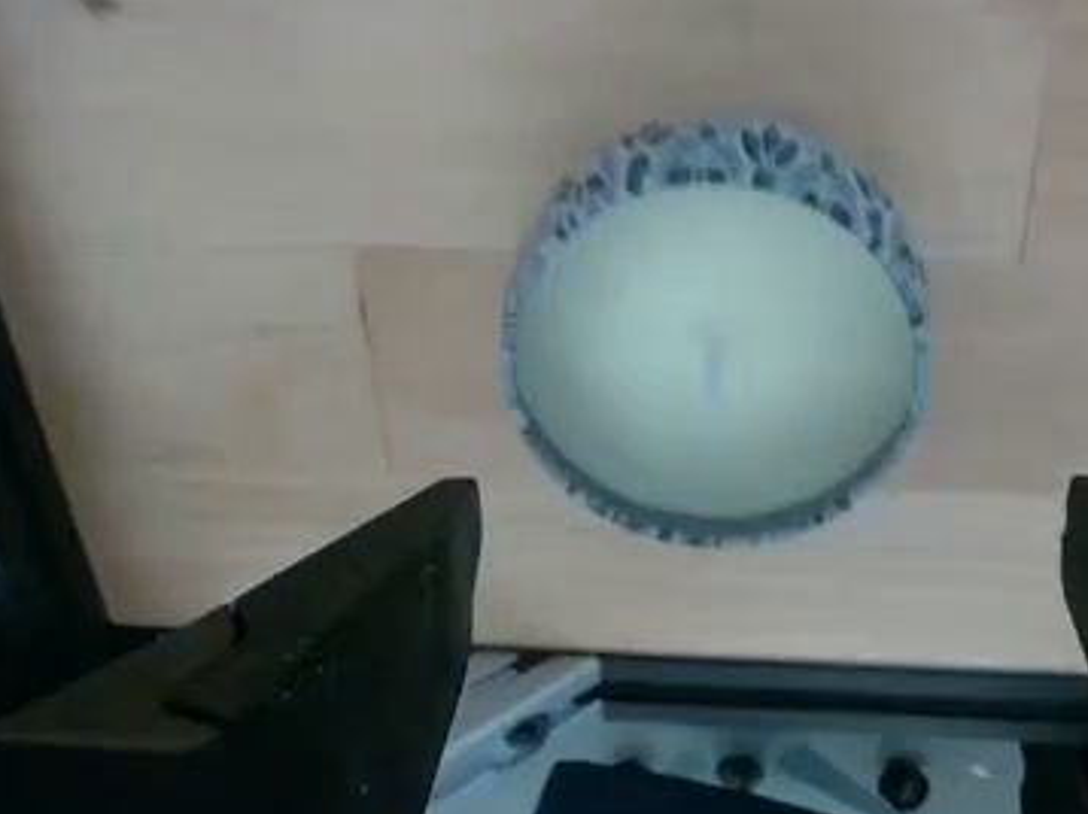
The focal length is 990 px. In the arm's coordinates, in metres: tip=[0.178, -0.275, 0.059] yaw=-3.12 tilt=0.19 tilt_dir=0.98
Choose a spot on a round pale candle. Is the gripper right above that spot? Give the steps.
Round pale candle: at (712, 362)
Going straight down, the gripper lands at: (769, 364)
Error right in the image ≈ -0.008 m
Error up in the image ≈ 0.000 m
Image right, in the arm's axes = (cos(yaw), sin(yaw)) = (cos(-3.12), sin(-3.12)) = (-1.000, -0.022)
Image up, in the arm's axes = (-sin(yaw), cos(yaw)) = (0.022, -1.000)
Move = error right * image right + error up * image up = -0.008 * (-1.000, -0.022) + 0.000 * (0.022, -1.000) = (0.008, 0.000) m
New position = tip + move = (0.178, -0.275) + (0.008, 0.000) = (0.186, -0.275) m
Distance to move = sqrt(0.008^2 + 0.000^2) = 0.008 m
Lined up (within 0.02 m)? 0.008 < 0.02, so yes
